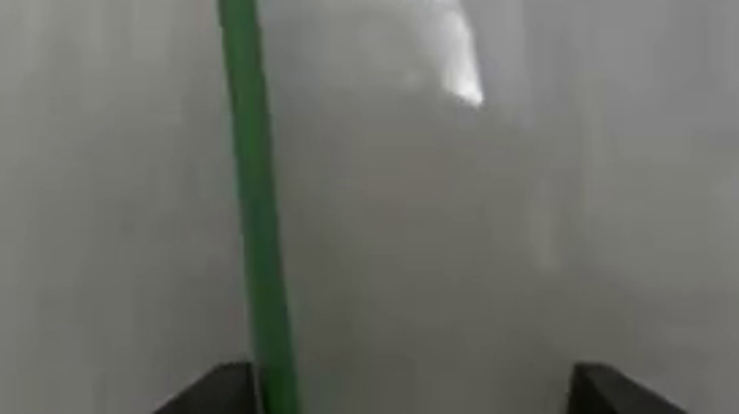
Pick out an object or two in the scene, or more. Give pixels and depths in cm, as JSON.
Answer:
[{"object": "green stem", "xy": [242, 123], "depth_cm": 9.9}]

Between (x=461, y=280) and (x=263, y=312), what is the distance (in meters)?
0.023

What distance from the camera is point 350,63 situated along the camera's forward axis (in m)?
0.098

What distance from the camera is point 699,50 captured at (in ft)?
0.319

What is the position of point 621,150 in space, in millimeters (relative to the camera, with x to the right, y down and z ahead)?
(27, -6, 98)

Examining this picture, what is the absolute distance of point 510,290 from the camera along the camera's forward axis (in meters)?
0.099

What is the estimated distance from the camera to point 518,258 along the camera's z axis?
9.9cm

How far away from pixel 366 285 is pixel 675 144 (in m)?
0.037

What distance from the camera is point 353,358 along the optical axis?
102 mm

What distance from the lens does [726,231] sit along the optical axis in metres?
0.098

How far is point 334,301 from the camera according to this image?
0.332ft

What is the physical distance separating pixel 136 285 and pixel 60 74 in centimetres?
2.5

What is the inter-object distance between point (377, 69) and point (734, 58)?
0.039m

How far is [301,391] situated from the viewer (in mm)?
102

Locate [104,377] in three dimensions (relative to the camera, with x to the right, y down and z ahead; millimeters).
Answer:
(-30, 19, 96)
